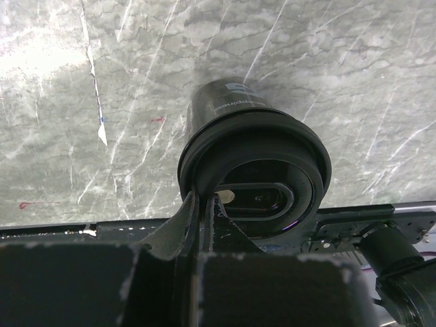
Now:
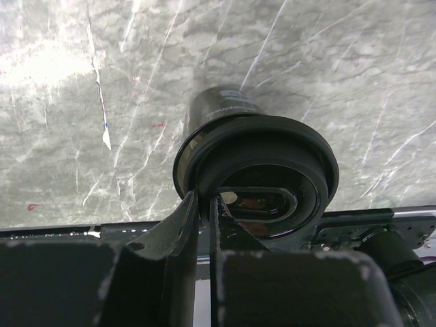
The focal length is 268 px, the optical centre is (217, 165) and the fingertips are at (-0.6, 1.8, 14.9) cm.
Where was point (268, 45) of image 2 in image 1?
[273, 35]
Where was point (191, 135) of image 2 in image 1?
[197, 131]
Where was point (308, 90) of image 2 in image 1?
[313, 84]
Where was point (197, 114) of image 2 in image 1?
[201, 109]
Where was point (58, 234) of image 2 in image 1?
[52, 232]
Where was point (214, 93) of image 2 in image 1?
[218, 86]
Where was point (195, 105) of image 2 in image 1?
[198, 99]
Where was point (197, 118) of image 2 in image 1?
[202, 113]
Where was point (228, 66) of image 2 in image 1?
[231, 57]
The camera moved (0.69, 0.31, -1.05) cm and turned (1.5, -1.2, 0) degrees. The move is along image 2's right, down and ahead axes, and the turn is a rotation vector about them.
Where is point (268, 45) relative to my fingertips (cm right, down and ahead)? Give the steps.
In image 1: (273, 35)
Lens distortion: small, but there's too little parallax to triangulate reliably
Depth ≈ 22.9 cm
Right of the camera ≈ 4.4 cm
Down from the camera ≈ -10.4 cm
Offset = (right, down, depth) - fingertips = (4.4, -10.4, 22.9) - (-0.6, 1.8, 14.9) = (5.0, -12.2, 8.0) cm
Would closing now pinch that exact spot? no
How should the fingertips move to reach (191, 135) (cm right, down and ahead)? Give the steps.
In image 1: (197, 131)
Lens distortion: small
With the camera's turn undone = (197, 131) rotated by (-1.5, 1.2, 0) degrees = (203, 138)
Parallax in x = 203 - 191 = 12 px
Pixels from centre = 203 - 217 = -14 px
Depth = (focal length * move right - pixels from centre * move ahead) / parallax = (268 * 0.69 - (-14) * (-1.05)) / 12 = (184.92 - 14.7) / 12 = 170.22 / 12 = 14.2 cm
Right of the camera = (x - centre x) * depth / focal length = (191 - 217) * 14.2 / 268 = -1.4 cm
Down from the camera = (y - centre y) * depth / focal length = (135 - 165) * 14.2 / 268 = -1.6 cm
Offset = (right, down, depth) - fingertips = (-1.4, -1.6, 14.2) - (-0.6, 1.8, 14.9) = (-0.8, -3.4, -0.7) cm
Would closing now pinch that exact spot? no
